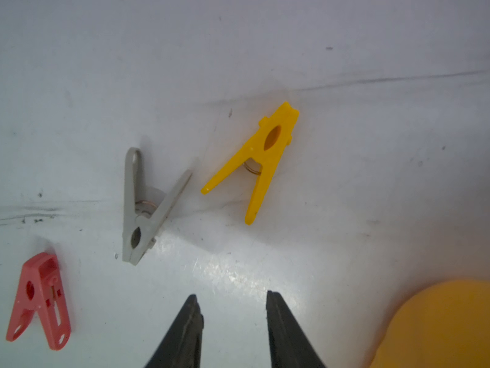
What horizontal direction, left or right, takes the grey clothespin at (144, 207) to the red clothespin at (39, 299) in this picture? left
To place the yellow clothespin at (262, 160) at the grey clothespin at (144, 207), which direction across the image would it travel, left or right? left
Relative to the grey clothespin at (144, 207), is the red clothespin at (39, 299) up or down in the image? down
